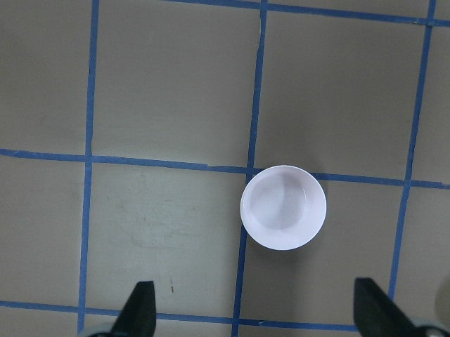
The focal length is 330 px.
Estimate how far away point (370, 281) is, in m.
0.139
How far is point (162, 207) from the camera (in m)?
0.498
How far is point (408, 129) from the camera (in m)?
0.492
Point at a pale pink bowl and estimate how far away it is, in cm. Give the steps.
Pixel: (284, 208)
Edges: (240, 207), (326, 207)
Size in the image = 326 − 240 = 86 px
True size ≈ 12.1 cm
Distance from the camera = focal length × true size ÷ size in the image = 330 × 12.1 ÷ 86 = 46.4 cm
